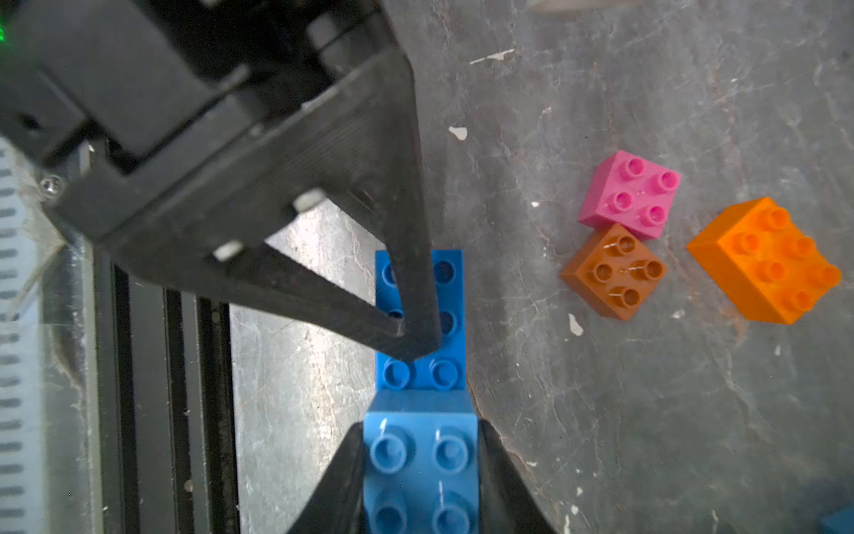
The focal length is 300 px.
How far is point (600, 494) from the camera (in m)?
0.155
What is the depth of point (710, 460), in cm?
15.4
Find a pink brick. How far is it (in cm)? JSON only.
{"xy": [633, 186], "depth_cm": 14.4}
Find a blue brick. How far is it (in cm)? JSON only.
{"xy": [422, 486], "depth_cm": 7.9}
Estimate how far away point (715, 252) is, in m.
0.146
